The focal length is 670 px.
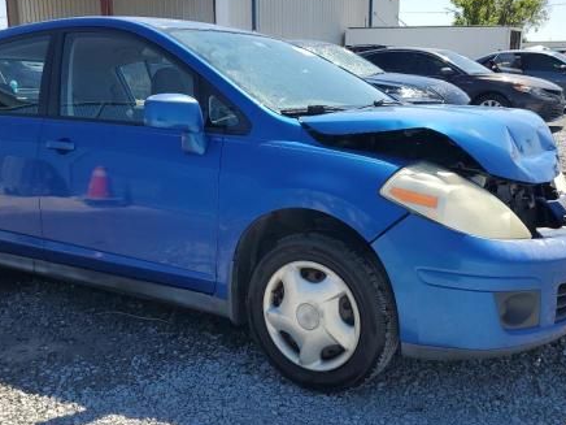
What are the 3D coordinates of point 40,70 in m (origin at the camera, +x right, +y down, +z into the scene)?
(-1.41, -0.82, 3.89)

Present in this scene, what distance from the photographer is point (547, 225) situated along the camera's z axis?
10.2ft

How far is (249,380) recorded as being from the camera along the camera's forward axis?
123 inches

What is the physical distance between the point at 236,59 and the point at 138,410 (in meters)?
1.81

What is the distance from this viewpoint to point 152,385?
3.09 meters

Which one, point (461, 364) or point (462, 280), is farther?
point (461, 364)

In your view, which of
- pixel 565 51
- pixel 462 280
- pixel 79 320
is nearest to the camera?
pixel 462 280

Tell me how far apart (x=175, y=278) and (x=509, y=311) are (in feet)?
5.19

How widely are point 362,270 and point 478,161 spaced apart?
0.70m

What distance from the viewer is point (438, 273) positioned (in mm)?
2651

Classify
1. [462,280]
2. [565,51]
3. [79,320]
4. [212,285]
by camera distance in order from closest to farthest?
[462,280]
[212,285]
[79,320]
[565,51]

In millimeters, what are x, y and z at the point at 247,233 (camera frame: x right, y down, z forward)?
(-163, 95, 3071)

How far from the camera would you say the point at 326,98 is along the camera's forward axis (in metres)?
3.61

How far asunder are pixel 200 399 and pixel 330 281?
78cm

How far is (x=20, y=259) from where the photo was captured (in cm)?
401

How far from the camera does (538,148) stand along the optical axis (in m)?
3.33

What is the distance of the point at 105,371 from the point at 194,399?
0.54 meters

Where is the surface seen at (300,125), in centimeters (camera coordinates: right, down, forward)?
(8, -40, 304)

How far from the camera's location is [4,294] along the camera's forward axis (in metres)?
4.33

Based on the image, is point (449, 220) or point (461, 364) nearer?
point (449, 220)

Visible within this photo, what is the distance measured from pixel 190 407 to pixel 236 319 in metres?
0.51

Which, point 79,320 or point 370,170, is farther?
point 79,320

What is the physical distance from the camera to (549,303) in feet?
9.09
